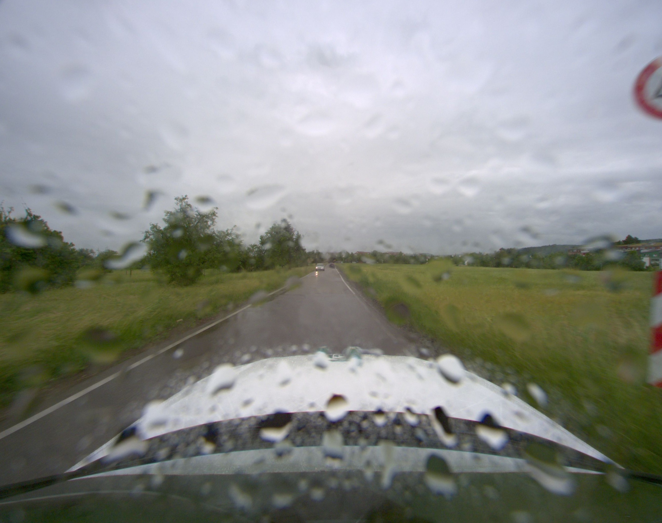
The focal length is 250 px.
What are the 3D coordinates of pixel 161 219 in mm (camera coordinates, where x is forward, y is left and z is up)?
(13654, 9613, 2213)

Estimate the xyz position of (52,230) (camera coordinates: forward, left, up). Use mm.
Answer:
(14666, 16777, 1737)

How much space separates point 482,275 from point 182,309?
72.2 ft

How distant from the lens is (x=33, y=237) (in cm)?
1422

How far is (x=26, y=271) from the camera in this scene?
44.0ft

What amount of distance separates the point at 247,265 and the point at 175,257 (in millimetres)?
45066

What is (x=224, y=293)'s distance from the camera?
9.59 meters

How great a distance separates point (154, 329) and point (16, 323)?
2434mm

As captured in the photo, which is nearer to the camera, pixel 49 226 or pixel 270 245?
pixel 49 226

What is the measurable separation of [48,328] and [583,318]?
8369 mm

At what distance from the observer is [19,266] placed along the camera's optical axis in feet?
43.7

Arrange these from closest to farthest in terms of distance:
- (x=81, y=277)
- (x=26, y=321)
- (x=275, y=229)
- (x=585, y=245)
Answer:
(x=585, y=245) → (x=26, y=321) → (x=81, y=277) → (x=275, y=229)

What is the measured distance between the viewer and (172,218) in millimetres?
13449

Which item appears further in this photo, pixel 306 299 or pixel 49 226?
pixel 49 226

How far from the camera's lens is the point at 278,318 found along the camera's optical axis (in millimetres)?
7224

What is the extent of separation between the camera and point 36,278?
13.9 metres

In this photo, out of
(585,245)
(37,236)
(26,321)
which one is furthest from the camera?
(37,236)

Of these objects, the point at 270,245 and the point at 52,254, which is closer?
the point at 52,254

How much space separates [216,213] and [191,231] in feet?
5.92

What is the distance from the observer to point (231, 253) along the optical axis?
1525 cm

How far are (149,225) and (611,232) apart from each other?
1737 cm

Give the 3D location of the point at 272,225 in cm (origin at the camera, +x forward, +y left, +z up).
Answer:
(4903, 1251, 667)

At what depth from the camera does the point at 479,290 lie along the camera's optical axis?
10.5 m
